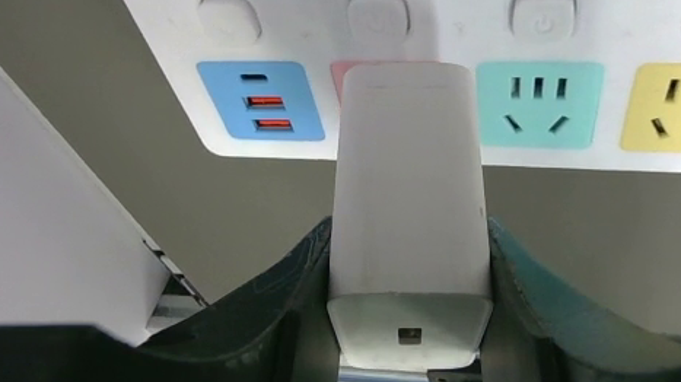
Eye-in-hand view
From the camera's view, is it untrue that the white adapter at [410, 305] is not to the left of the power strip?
yes
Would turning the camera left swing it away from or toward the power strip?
away from
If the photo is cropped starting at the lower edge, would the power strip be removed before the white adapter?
no
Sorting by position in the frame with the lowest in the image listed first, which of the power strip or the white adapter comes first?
the white adapter
